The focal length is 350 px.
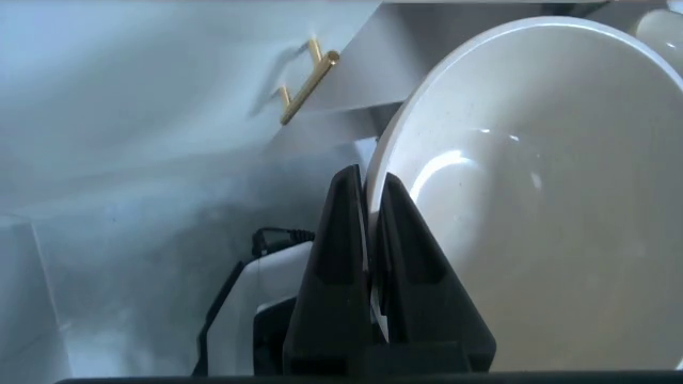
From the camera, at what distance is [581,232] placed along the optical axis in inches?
6.42

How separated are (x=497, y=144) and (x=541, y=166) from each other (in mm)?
24

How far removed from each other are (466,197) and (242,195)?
0.78 m

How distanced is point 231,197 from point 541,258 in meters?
0.80

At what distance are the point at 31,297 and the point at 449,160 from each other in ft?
2.59

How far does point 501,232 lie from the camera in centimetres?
17.0

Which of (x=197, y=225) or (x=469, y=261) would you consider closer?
(x=469, y=261)

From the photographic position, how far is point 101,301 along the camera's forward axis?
0.74 m

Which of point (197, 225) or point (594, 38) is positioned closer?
point (594, 38)

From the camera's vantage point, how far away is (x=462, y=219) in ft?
0.55

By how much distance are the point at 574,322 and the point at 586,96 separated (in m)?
0.10

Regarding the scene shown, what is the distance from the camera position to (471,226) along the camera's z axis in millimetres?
168

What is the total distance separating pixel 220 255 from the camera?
0.85 meters

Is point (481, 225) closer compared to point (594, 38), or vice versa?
point (594, 38)

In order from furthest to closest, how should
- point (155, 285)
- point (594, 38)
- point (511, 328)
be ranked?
point (155, 285)
point (511, 328)
point (594, 38)

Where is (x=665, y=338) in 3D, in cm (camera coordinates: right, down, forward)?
(12.7, 5.6, 13.3)

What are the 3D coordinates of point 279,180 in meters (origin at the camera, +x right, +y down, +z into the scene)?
(-0.163, -0.039, 0.928)

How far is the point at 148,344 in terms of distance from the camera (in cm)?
77.7

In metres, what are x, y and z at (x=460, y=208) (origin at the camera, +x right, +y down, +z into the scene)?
(0.058, 0.006, 0.166)

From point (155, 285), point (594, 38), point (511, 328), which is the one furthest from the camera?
point (155, 285)

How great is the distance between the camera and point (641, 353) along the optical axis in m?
0.14

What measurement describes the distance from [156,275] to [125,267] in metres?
0.07

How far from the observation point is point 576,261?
162 millimetres
